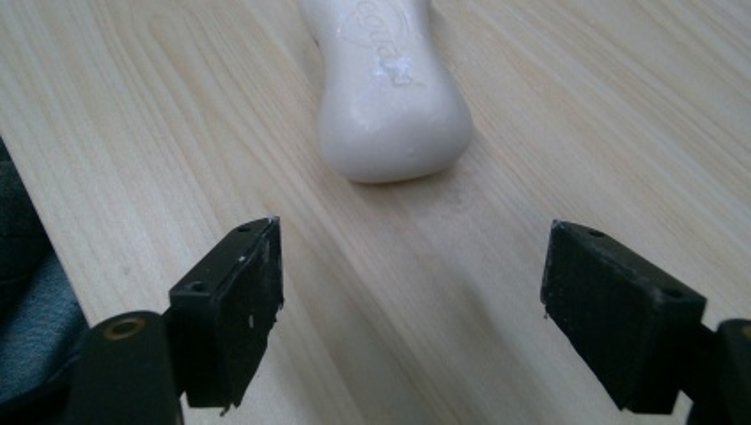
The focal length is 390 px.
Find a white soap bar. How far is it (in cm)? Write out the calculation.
Location: (395, 119)
Endpoints: (325, 94), (449, 75)
Apparent size = √((449 − 325)² + (94 − 75)²) = 125 px
Actual size ≈ 4.1 cm
Depth = focal length × actual size / apparent size = 390 × 4.1 / 125 = 12.8 cm
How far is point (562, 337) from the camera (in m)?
0.128
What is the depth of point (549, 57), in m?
0.163
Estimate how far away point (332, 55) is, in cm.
12.8
